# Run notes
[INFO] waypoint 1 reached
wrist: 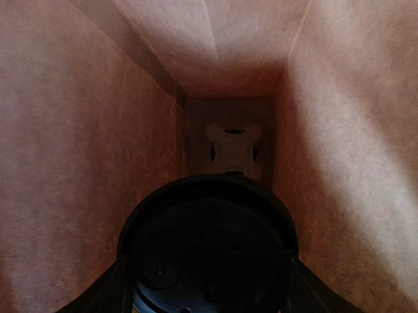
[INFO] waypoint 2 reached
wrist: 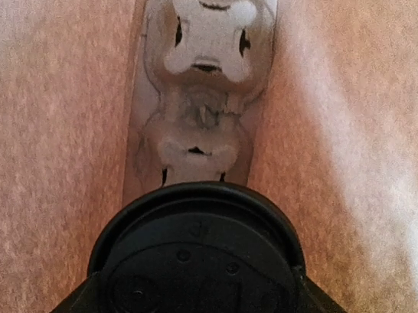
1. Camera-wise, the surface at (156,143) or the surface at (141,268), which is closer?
The surface at (141,268).
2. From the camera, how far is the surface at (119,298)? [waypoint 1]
7.6 centimeters.
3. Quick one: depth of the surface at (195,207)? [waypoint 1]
8.5 centimeters.
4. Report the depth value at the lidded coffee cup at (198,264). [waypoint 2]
8.0 centimeters.
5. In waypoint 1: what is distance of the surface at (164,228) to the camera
8.4 centimeters.
